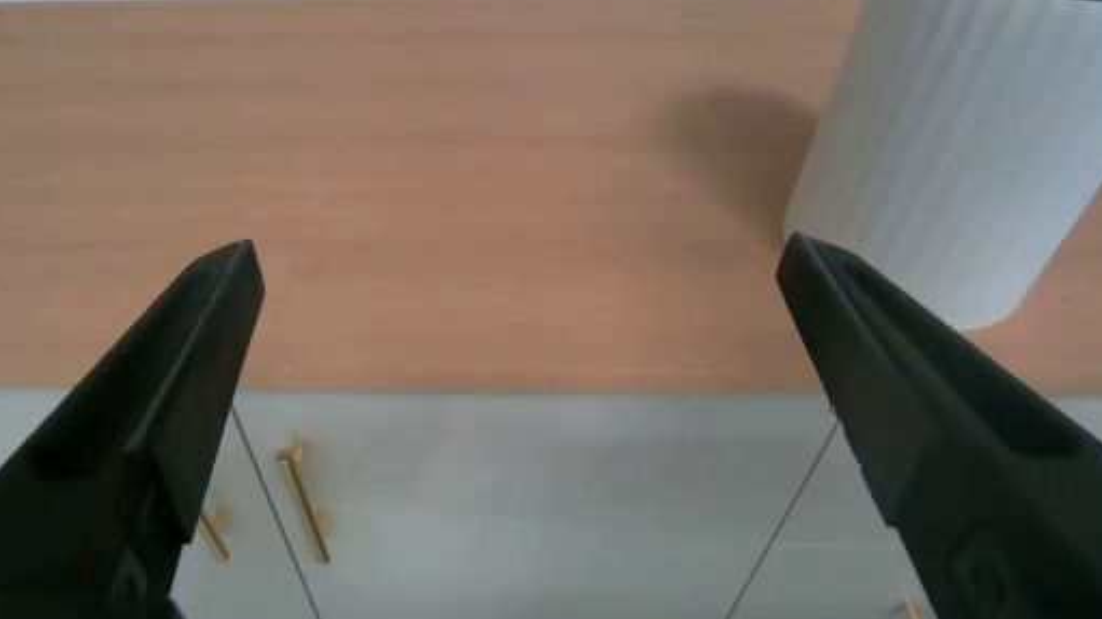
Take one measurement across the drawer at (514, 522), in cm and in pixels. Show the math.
Actual size: about 39.6 cm
Edge pixels: (280, 521), (774, 524)
Size in the image = sqrt((774 - 280)^2 + (524 - 521)^2) = 494 px
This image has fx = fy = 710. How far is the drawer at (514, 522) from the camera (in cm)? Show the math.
Depth = focal length * actual size / size in the image = 710 * 39.6 / 494 = 56.9 cm
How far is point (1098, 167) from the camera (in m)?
0.346
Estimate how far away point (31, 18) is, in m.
0.834
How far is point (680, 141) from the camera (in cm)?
59.8
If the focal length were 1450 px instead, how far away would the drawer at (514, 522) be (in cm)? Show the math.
Depth = focal length * actual size / size in the image = 1450 * 39.6 / 494 = 116.2 cm
